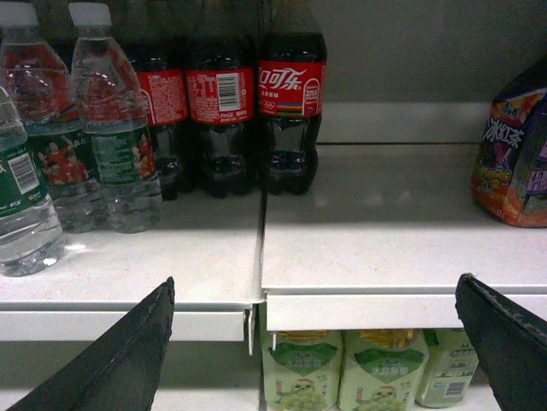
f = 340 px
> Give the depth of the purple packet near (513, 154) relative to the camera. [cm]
About 35.6 cm.
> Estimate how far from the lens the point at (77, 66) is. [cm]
About 30.9 cm.
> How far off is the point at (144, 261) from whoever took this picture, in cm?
About 34.1 cm.
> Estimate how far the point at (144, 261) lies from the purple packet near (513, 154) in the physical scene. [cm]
About 39.8 cm.
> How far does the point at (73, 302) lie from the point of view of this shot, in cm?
About 29.2 cm.
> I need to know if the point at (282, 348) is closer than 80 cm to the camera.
Yes.
